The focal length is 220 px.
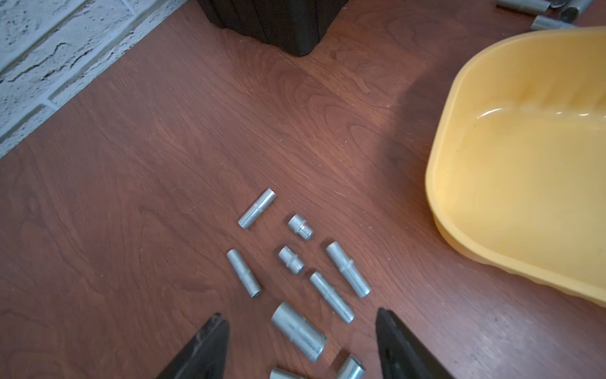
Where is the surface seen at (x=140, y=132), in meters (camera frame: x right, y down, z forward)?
(-0.225, -0.074, 0.312)

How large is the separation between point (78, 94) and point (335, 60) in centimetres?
41.8

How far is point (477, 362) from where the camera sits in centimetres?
16.7

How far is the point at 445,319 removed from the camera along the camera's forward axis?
0.584 feet

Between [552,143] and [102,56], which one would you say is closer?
[552,143]

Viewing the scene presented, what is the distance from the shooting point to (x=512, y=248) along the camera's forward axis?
18.2cm

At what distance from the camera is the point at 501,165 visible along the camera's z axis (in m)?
0.202

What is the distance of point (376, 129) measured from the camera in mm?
240

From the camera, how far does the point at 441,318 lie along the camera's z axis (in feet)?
0.587

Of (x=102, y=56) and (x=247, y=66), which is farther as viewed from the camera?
(x=102, y=56)

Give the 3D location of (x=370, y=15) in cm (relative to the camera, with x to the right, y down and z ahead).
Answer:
(8.9, -21.4, 29.3)

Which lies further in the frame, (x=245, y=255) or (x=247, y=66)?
(x=247, y=66)

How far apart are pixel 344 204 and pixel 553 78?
19.8cm

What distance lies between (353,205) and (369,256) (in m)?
0.047

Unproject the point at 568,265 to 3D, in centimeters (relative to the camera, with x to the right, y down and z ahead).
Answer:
(20.7, 5.5, 17.1)

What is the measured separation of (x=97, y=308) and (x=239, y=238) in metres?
0.170

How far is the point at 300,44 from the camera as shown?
27.5cm

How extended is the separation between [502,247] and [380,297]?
0.353ft

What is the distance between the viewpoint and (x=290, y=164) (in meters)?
0.248

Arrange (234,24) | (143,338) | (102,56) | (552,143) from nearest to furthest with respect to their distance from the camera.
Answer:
(552,143) < (143,338) < (234,24) < (102,56)

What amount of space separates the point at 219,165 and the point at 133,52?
28.4 centimetres

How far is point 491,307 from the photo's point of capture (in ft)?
0.572

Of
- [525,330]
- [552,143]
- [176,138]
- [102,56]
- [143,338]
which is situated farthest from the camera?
[102,56]
